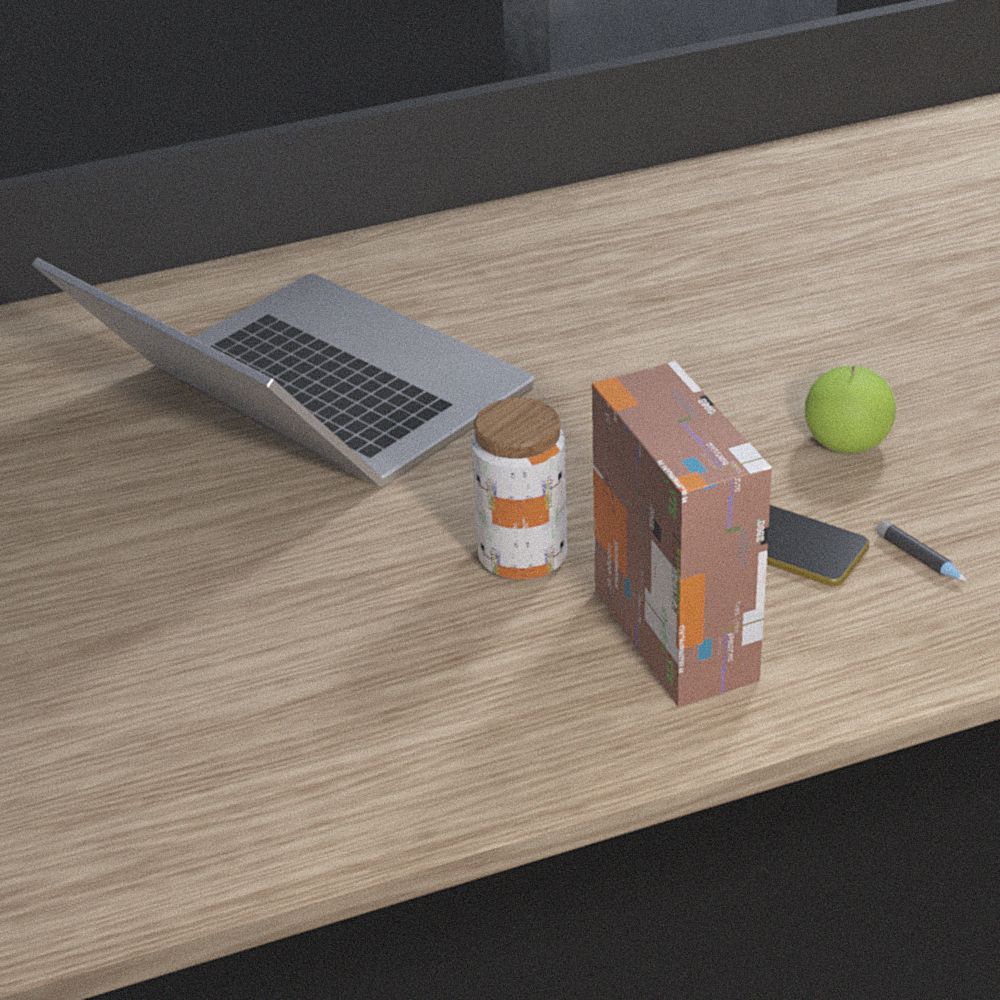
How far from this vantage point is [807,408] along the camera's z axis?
1.732 m

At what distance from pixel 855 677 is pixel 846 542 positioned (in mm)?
162

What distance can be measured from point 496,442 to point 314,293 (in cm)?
52.0

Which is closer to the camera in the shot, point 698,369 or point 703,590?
point 703,590

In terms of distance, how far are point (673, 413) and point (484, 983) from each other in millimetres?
859

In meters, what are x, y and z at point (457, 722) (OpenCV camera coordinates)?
(-0.033, 0.174, 1.490)

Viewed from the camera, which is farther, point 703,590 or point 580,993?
point 580,993

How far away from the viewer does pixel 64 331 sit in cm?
197.8

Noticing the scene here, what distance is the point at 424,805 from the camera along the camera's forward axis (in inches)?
55.93

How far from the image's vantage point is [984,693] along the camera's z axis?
149.1 cm

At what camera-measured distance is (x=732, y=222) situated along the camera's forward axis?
2.101 meters

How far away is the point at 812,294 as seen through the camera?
77.70 inches

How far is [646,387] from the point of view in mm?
1472

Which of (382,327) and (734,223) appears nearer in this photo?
(382,327)

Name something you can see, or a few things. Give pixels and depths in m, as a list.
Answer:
- jar (519, 488): 1.559 m
- marker (918, 550): 1.614 m

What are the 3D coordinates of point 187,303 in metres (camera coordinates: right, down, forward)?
(-0.331, -0.208, 2.012)

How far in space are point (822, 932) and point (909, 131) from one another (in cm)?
93.7

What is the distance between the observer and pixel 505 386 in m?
1.840
